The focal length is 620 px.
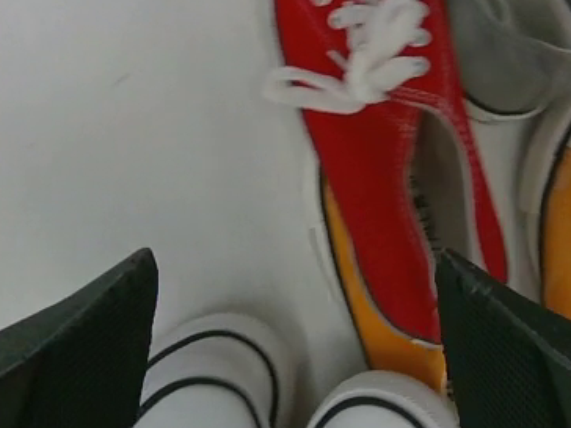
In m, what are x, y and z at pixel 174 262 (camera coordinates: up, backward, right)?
(-0.027, -0.351, -0.062)

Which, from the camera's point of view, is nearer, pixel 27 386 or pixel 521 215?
pixel 27 386

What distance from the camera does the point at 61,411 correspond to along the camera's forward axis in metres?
0.09

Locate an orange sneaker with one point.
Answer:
(369, 319)

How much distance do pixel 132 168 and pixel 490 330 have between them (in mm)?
283

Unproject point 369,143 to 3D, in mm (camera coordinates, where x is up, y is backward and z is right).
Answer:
(30, -257, 35)

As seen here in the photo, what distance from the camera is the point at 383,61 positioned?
24.0cm

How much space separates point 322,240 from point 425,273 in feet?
0.32

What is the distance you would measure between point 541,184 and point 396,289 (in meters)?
0.13

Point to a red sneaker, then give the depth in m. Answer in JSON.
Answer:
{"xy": [381, 113], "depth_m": 0.255}

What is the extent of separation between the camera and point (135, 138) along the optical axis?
13.93 inches

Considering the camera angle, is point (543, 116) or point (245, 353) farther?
point (543, 116)

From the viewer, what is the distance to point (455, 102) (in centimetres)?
22.9

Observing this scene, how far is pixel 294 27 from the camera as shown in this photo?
29.0 centimetres

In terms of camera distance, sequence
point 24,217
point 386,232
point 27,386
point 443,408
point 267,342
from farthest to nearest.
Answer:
point 24,217, point 267,342, point 443,408, point 386,232, point 27,386

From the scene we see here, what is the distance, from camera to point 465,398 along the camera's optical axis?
11.8 centimetres

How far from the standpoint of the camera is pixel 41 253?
35.2 cm

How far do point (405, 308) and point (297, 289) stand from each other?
11.0 cm

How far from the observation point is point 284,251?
35.0 centimetres
